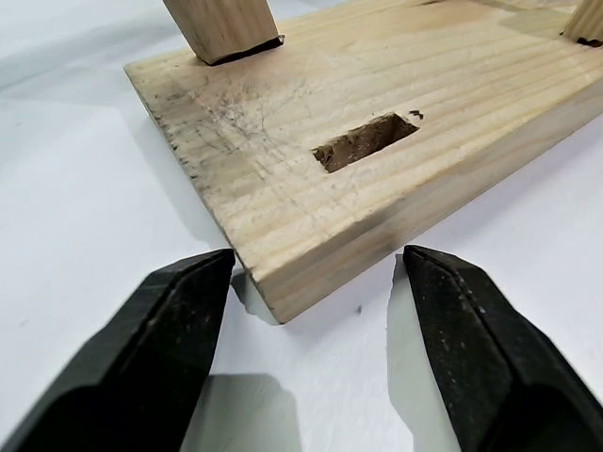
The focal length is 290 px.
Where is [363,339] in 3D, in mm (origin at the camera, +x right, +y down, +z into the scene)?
(17, 33, 94)

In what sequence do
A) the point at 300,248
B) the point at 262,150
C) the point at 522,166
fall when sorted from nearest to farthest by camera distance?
the point at 300,248
the point at 262,150
the point at 522,166

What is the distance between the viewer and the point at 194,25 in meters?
0.134

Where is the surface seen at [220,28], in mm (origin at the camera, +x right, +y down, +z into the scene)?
(-44, -100, 135)

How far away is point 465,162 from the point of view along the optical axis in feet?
0.307

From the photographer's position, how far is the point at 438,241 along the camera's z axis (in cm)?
11.8

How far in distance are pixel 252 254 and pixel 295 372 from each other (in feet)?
0.136

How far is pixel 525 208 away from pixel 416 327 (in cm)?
7.7

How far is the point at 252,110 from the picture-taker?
0.113 m

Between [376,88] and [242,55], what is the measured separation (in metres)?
0.074

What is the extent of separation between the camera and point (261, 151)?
98 mm

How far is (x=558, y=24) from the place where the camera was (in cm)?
15.9

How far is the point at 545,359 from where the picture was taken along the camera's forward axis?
0.175 ft

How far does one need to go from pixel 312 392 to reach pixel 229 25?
0.160 m

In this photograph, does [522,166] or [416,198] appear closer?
[416,198]

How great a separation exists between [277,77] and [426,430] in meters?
0.142

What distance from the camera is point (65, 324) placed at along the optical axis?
98 mm

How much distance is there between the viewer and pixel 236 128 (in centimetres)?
10.6

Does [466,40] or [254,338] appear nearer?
[254,338]

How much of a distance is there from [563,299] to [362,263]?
0.234 ft

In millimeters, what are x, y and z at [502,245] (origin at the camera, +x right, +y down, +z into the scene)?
(76, 2, 114)

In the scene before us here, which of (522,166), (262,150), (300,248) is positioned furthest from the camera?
(522,166)

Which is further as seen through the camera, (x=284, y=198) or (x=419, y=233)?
(x=419, y=233)
